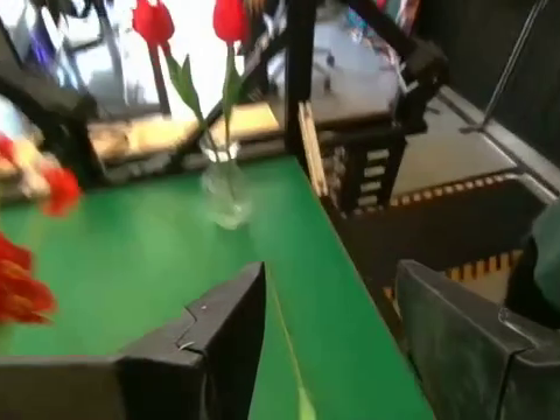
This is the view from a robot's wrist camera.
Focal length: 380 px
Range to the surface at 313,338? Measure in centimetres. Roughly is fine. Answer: 45 cm
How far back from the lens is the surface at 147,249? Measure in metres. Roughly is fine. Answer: 0.55 m
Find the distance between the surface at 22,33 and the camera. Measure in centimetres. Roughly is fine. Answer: 184 cm
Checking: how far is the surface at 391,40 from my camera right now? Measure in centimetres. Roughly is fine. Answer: 64 cm
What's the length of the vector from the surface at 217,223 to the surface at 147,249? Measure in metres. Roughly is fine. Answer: 0.11 m
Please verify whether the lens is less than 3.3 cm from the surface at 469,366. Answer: No
